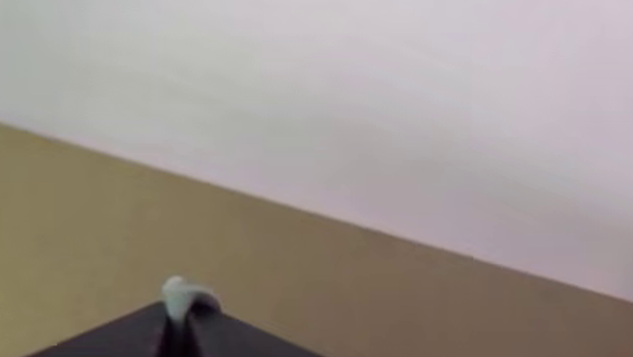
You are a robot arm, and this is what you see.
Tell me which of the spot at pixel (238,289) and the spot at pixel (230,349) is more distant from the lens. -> My answer is the spot at pixel (238,289).
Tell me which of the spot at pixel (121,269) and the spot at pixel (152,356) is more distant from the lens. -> My answer is the spot at pixel (121,269).
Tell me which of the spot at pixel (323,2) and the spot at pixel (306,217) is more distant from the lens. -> My answer is the spot at pixel (306,217).
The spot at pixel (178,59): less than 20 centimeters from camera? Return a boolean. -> False
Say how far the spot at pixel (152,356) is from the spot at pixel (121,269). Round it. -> Roughly 42 centimeters.
